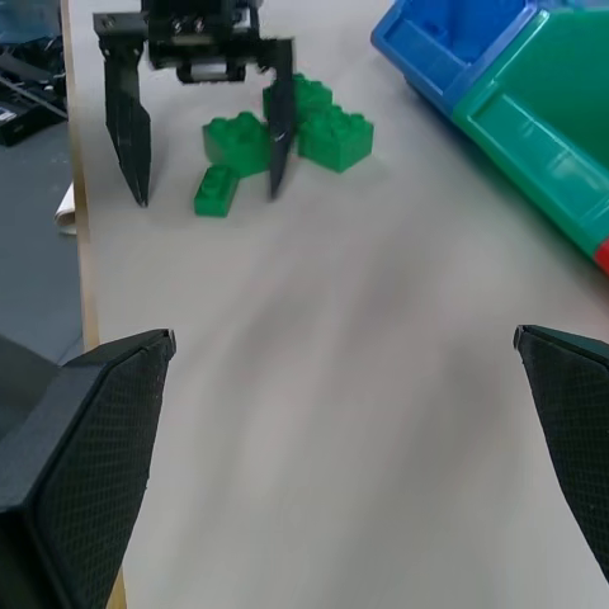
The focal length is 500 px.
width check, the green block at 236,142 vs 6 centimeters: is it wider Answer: No
